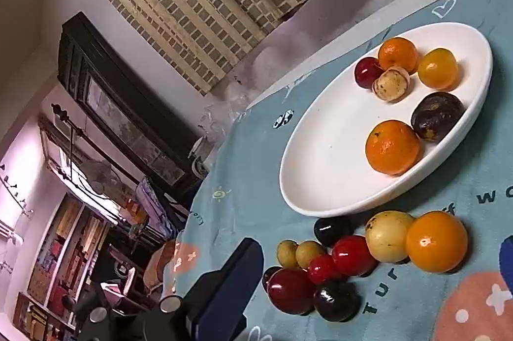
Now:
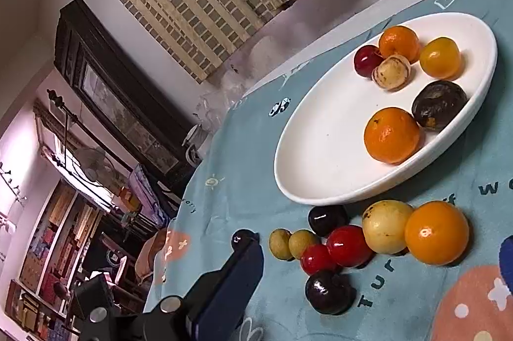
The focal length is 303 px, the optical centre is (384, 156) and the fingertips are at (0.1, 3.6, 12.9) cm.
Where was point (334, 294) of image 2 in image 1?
[340, 302]
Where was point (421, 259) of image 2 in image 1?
[422, 267]
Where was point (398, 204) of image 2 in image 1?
[399, 215]
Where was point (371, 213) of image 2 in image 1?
[373, 224]
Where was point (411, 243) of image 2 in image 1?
[412, 252]
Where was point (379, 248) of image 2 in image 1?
[382, 258]
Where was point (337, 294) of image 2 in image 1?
[343, 302]
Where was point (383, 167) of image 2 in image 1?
[385, 179]
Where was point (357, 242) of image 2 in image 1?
[361, 252]
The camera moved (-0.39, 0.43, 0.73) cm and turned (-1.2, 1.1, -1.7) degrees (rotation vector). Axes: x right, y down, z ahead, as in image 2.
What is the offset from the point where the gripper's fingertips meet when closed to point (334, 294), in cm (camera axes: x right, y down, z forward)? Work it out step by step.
Match in image 1: (340, 302)
Lens distortion: too large to triangulate
Depth ≈ 18.6 cm
Right of the camera ≈ -3.3 cm
Down from the camera ≈ 9.3 cm
From the fingertips = (right, down, depth) - fingertips = (-3.3, 9.3, 18.6) - (0.1, 3.6, 12.9) = (-3.4, 5.7, 5.7) cm
Between the fingers? no
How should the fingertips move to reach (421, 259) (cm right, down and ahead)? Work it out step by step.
Match in image 1: (422, 267)
Lens distortion: small
Without the rotation = (422, 267) rotated by (1.2, -1.1, 1.7) degrees = (413, 261)
Parallax in x = 413 - 421 = -8 px, too small to triangulate
Depth ≈ 16.4 cm
Right of the camera ≈ 2.1 cm
Down from the camera ≈ 5.9 cm
From the fingertips = (right, down, depth) - fingertips = (2.1, 5.9, 16.4) - (0.1, 3.6, 12.9) = (2.0, 2.3, 3.5) cm
Between the fingers? no
